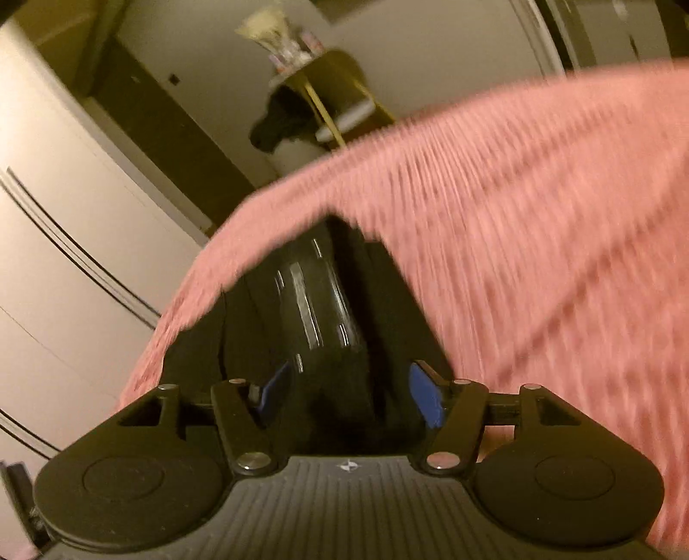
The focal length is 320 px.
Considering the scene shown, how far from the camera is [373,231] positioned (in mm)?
346

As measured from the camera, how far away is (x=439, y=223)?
297 millimetres

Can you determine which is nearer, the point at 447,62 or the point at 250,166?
the point at 447,62

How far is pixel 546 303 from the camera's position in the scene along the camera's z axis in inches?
7.48

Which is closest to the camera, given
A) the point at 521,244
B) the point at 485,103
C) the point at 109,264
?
the point at 521,244

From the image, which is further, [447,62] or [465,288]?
[447,62]

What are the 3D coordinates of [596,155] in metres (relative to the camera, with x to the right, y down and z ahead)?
(0.236, -0.128, 0.221)

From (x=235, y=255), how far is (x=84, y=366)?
112.5cm

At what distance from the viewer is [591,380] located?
143 millimetres

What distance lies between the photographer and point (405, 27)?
50.21 inches

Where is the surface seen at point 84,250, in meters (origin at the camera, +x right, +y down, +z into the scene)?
(-1.140, -0.173, 1.047)

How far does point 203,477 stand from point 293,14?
2.086 metres

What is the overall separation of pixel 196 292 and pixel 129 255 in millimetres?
986

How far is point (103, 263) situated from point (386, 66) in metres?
1.762

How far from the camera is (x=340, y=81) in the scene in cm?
159.5

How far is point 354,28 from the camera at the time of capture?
1.351 meters

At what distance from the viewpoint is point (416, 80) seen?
151.4 cm
